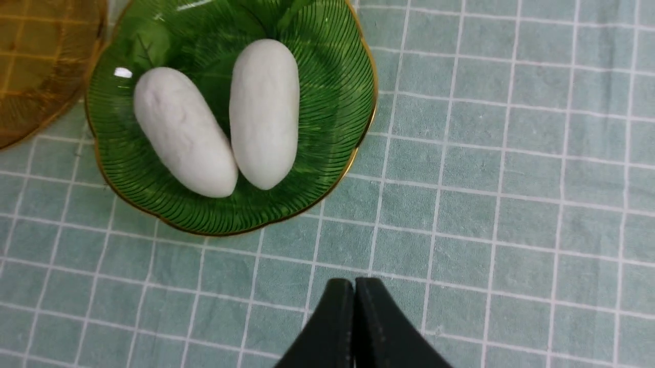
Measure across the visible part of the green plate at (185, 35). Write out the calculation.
Actual span ≈ 24.6 cm
Edges: (88, 117), (372, 117)
Apparent span = 372 - 88 = 284 px
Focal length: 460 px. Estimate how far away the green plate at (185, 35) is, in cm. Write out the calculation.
Depth = focal length · actual span / apparent span = 460 · 24.6 / 284 = 39.8 cm
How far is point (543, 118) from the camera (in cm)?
39.1
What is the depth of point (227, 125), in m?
0.42
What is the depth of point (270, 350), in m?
0.38
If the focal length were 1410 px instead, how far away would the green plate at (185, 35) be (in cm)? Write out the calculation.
Depth = focal length · actual span / apparent span = 1410 · 24.6 / 284 = 122.1 cm
